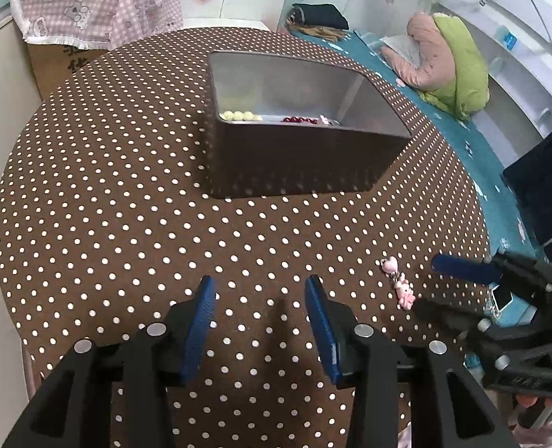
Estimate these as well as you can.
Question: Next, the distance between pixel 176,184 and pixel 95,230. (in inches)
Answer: Best guess: 2.7 inches.

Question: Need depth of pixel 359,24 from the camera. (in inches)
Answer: 53.3 inches or so.

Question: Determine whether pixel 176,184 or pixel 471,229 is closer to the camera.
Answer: Pixel 176,184 is closest.

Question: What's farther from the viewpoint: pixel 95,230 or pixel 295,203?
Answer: That's pixel 295,203.

